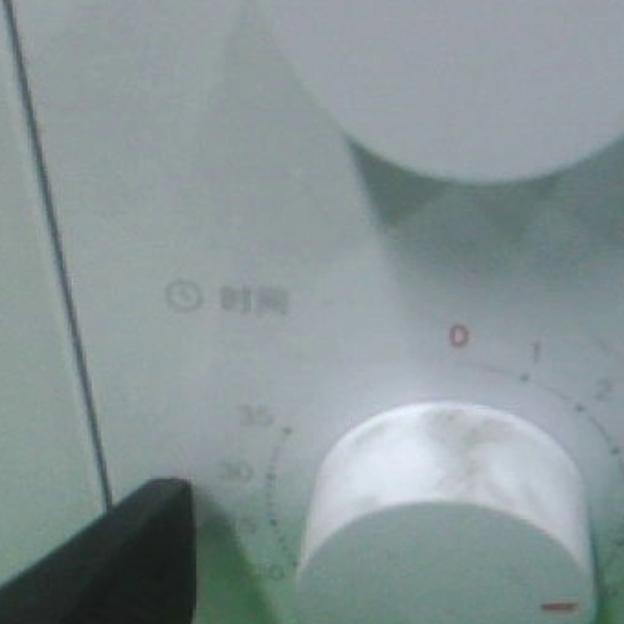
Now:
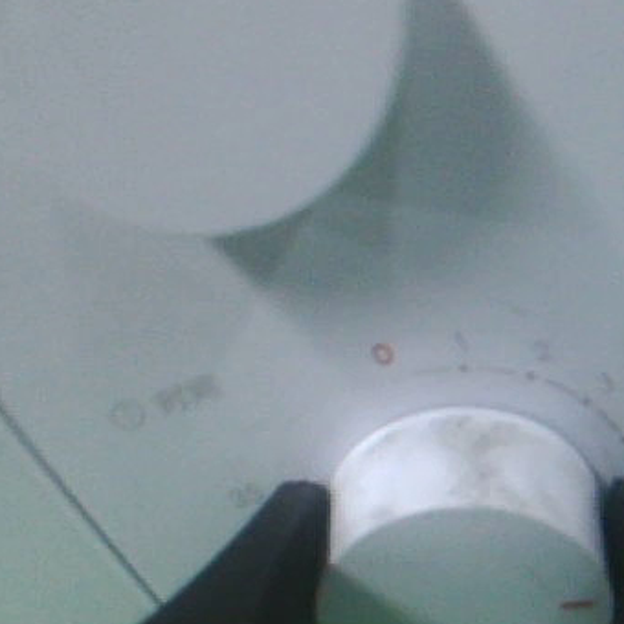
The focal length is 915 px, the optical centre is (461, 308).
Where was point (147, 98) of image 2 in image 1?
[425, 17]
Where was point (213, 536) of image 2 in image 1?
[201, 444]
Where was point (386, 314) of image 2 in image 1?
[482, 301]
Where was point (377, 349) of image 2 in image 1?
[455, 329]
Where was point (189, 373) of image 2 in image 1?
[266, 281]
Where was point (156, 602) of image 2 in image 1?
[107, 487]
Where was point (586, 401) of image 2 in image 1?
[616, 449]
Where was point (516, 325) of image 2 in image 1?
[593, 358]
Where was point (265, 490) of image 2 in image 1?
[276, 419]
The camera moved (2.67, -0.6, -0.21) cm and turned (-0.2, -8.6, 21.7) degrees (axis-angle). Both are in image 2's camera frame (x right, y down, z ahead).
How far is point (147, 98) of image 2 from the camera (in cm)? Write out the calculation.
Match in image 1: (425, 17)
Lens distortion: small
Without the rotation = (425, 17) rotated by (0.2, 8.6, -21.7) degrees = (454, 23)
Parallax in x = 454 − 147 = 307 px
Pixels from centre = 454 − 461 = -7 px
Depth = (focal length × move right − pixels from centre × move ahead) / parallax = (915 × 2.67 − (-7) × (-0.21)) / 307 = (2443.05 − 1.47) / 307 = 2441.58 / 307 = 8.0 cm
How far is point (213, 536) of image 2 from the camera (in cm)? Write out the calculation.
Match in image 1: (201, 444)
Lens distortion: small
Without the rotation = (201, 444) rotated by (0.2, 8.6, -21.7) degrees = (407, 496)
Parallax in x = 407 − 213 = 194 px
Pixels from centre = 407 − 461 = -54 px
Depth = (focal length × move right − pixels from centre × move ahead) / parallax = (915 × 2.67 − (-54) × (-0.21)) / 194 = (2443.05 − 11.34) / 194 = 2431.71 / 194 = 12.5 cm
